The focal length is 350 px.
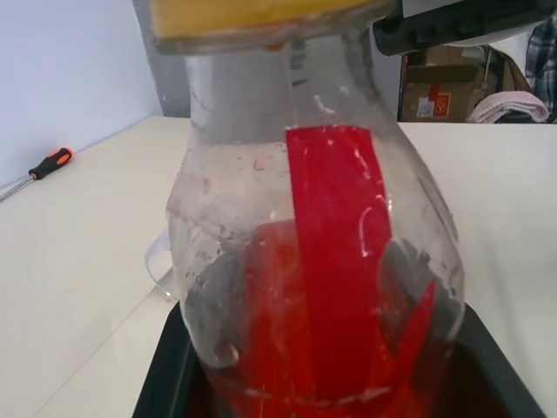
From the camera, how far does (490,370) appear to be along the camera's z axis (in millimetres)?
61

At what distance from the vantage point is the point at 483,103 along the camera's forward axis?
0.86 meters

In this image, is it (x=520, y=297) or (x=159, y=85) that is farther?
(x=159, y=85)

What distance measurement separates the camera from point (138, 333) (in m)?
0.26

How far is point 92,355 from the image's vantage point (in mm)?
252

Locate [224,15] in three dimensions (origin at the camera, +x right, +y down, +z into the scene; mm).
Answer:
(-12, -44, 78)

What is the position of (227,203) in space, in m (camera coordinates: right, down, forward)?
(-0.014, -0.002, 0.095)

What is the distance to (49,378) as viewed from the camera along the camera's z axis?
24.0 centimetres

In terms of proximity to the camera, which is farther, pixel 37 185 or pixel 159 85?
pixel 159 85

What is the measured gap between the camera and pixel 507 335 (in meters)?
0.23

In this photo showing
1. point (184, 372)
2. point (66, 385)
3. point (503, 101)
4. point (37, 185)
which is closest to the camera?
point (184, 372)

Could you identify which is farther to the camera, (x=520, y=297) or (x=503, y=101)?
(x=503, y=101)

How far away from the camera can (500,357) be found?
2.51 inches

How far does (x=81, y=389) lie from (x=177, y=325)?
0.722 feet

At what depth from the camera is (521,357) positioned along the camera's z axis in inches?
8.43

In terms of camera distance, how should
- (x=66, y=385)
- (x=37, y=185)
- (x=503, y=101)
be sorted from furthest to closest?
(x=503, y=101)
(x=37, y=185)
(x=66, y=385)

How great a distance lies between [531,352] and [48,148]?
0.74 m

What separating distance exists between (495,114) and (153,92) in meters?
0.86

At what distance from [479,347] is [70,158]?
2.375 feet

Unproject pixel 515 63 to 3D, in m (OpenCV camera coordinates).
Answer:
(0.632, -0.390, 0.906)

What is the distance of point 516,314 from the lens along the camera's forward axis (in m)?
0.24

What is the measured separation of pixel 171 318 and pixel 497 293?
266 mm

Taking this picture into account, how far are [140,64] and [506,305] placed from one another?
86.5 centimetres
